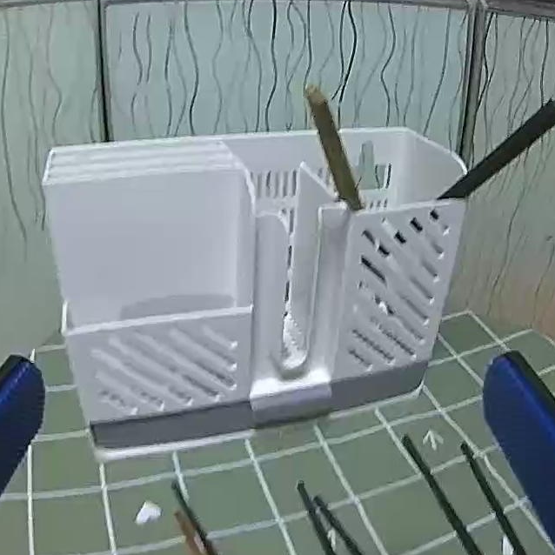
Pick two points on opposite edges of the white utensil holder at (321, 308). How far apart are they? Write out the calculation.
True size: about 18.4 cm
Edges: (251, 135), (273, 421)
Apparent size = sqrt((273 - 251)^2 + (421 - 135)^2) = 287 px
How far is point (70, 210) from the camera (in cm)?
26.3
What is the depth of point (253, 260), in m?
0.28
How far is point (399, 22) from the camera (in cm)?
59.6
